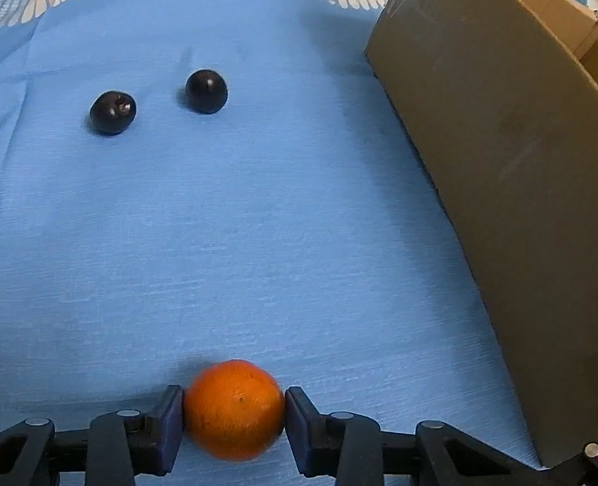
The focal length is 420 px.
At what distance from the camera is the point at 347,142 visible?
0.271 metres

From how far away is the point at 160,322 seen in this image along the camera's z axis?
0.578 ft

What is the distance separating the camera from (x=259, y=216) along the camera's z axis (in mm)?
221

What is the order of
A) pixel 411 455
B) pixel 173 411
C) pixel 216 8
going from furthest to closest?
pixel 216 8 > pixel 173 411 > pixel 411 455

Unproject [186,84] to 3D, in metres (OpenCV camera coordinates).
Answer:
(-0.066, -0.100, 0.241)

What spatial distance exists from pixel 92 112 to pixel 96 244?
8.3 centimetres

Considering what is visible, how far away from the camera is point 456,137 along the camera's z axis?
0.248 m

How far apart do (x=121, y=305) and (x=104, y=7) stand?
0.885ft

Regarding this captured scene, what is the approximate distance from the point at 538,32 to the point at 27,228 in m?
0.282

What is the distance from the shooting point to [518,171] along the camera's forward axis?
0.204 meters

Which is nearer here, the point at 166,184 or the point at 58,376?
the point at 58,376

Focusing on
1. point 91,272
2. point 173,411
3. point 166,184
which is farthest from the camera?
point 166,184

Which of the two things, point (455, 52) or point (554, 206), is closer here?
point (554, 206)

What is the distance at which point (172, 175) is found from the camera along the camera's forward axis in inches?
8.63

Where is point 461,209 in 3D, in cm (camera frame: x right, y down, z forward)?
(10.2, -2.3, 25.0)

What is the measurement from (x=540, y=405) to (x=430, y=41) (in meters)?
0.235

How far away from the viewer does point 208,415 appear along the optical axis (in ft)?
0.406

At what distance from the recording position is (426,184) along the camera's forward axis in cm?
27.4

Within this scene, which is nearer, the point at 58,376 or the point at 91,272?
the point at 58,376

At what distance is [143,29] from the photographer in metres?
0.279

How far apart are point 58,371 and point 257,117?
0.189m

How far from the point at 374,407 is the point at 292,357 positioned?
0.046 metres

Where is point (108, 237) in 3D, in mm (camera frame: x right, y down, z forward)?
(-93, -4, 190)
